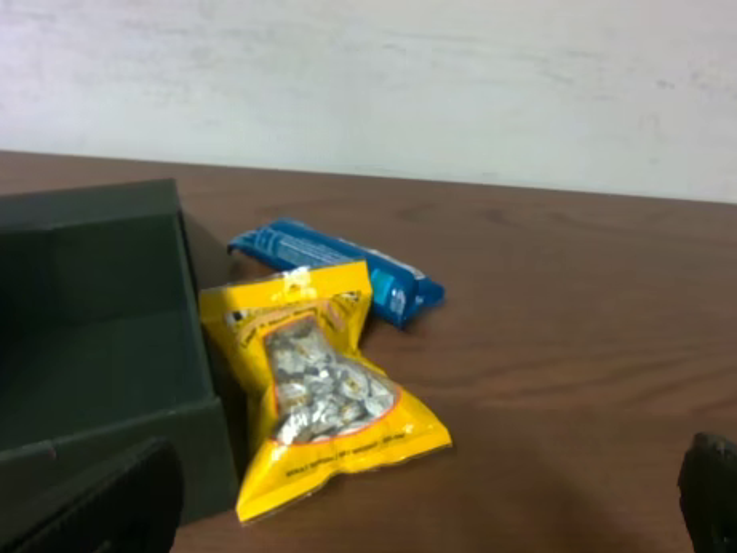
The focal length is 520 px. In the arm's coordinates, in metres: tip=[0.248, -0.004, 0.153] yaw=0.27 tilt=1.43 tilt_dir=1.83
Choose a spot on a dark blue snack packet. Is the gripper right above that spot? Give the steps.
Dark blue snack packet: pixel (288, 245)
Spot straight below the gripper: below the image
Offset right in the image ≈ -0.102 m
Offset up in the image ≈ 0.297 m
Image right, in the arm's axes = (cos(yaw), sin(yaw)) = (cos(0.27), sin(0.27)) = (0.964, 0.267)
Image up, in the arm's axes = (-sin(yaw), cos(yaw)) = (-0.267, 0.964)
Move = offset right × image right + offset up × image up = -0.102 × (0.964, 0.267) + 0.297 × (-0.267, 0.964) = (-0.178, 0.259) m
Target = tip + move = (0.248, -0.004) + (-0.178, 0.259) = (0.070, 0.255) m
Distance to move = √((-0.178)² + 0.259²) = 0.314 m
Lined up (within 0.02 m)? 0.314 ≥ 0.02, so no
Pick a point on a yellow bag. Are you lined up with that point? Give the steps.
Yellow bag: pixel (338, 421)
Spot straight below the gripper: below the image
Offset right in the image ≈ -0.039 m
Offset up in the image ≈ 0.128 m
Image right, in the arm's axes = (cos(yaw), sin(yaw)) = (cos(0.27), sin(0.27)) = (0.964, 0.267)
Image up, in the arm's axes = (-sin(yaw), cos(yaw)) = (-0.267, 0.964)
Move = offset right × image right + offset up × image up = -0.039 × (0.964, 0.267) + 0.128 × (-0.267, 0.964) = (-0.072, 0.113) m
Target = tip + move = (0.248, -0.004) + (-0.072, 0.113) = (0.176, 0.109) m
Distance to move = √((-0.072)² + 0.113²) = 0.134 m
Lined up (within 0.02 m)? 0.134 ≥ 0.02, so no
